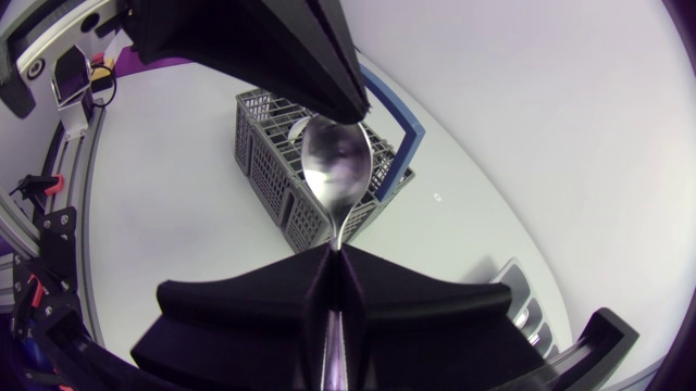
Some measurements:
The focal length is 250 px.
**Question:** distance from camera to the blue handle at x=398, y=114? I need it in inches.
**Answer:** 8.1 inches.

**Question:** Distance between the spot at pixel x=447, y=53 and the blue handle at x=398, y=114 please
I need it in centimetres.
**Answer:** 61.0 centimetres.

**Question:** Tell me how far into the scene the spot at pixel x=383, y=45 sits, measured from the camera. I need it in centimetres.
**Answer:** 81.9 centimetres.

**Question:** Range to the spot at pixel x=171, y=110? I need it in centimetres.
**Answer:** 39.8 centimetres.

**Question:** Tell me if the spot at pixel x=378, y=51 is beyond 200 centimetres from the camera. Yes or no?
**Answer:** No.

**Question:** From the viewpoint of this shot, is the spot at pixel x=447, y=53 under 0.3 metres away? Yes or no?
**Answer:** No.

